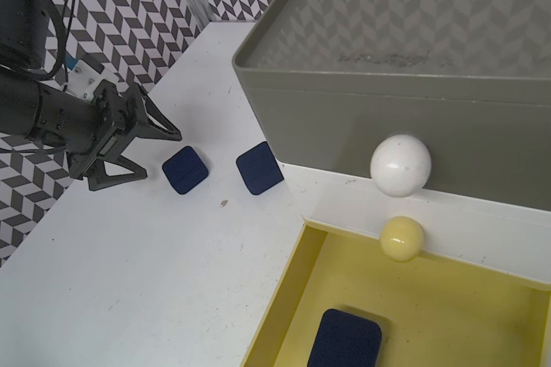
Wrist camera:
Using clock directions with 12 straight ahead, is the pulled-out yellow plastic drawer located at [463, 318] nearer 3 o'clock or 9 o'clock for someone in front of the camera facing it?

9 o'clock

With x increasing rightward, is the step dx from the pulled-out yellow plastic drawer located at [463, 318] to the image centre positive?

No

